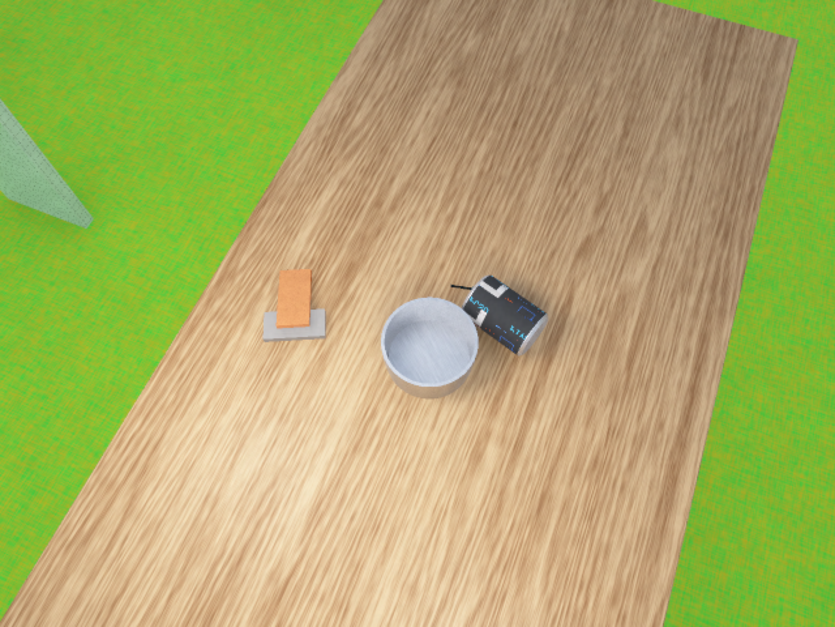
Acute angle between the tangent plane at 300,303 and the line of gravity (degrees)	81
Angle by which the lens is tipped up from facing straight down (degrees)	26
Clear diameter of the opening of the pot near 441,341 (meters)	0.127
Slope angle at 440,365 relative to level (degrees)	0
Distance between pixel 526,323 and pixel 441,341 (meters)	0.137
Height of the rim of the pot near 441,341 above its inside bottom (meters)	0.060
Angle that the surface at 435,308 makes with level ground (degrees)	87
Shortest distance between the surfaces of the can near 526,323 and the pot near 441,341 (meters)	0.006
